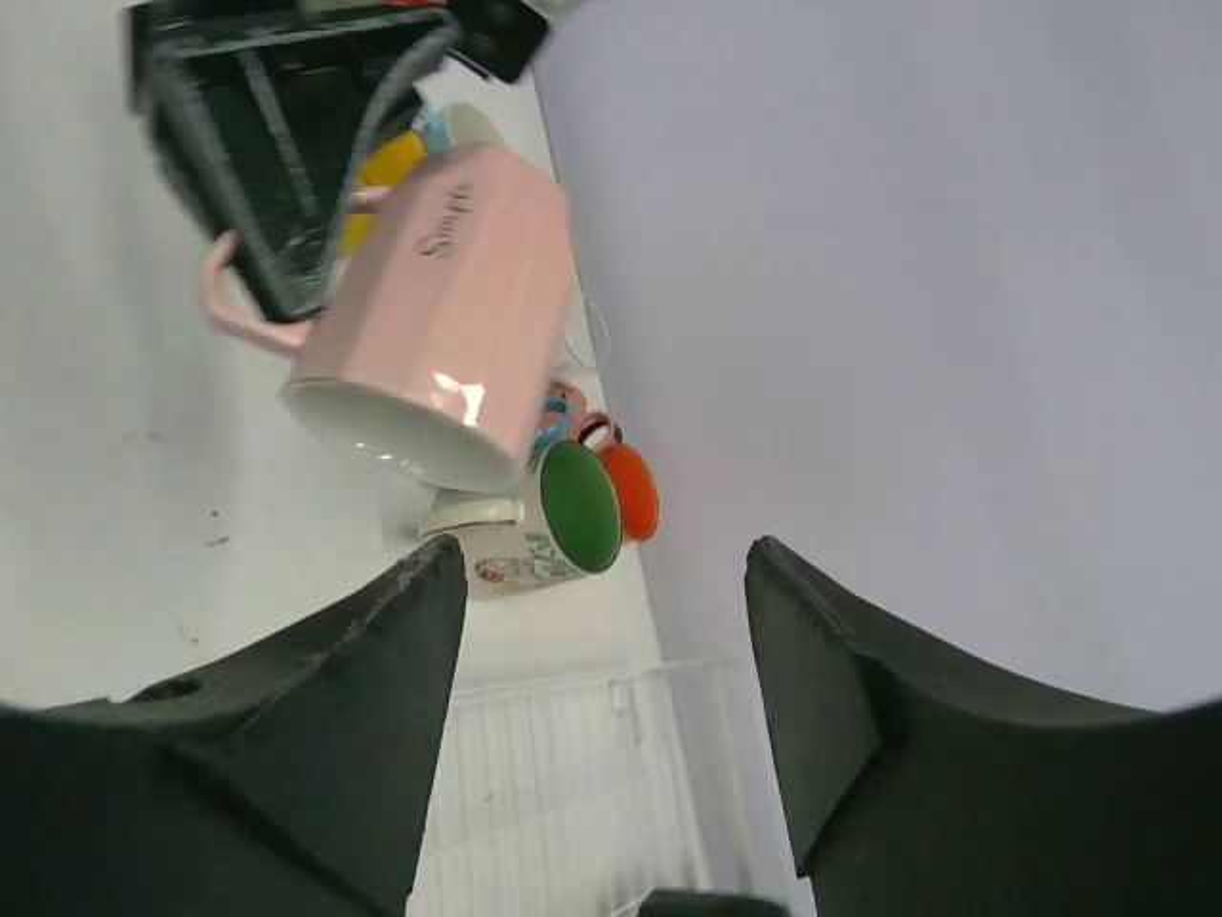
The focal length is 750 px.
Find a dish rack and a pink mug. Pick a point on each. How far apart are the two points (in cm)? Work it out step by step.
Dish rack: at (566, 812), depth: about 59.3 cm
Pink mug: at (417, 373), depth: about 22.2 cm
Difference in the image plane: about 30.7 cm
Depth difference = 59.3 - 22.2 = 37.1 cm
Distance = sqrt(difference in the image plane^2 + depth difference^2) = sqrt(30.7^2 + 37.1^2) = 48.2 cm
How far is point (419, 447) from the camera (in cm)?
24.9
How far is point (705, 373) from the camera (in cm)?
81.4
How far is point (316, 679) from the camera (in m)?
0.079
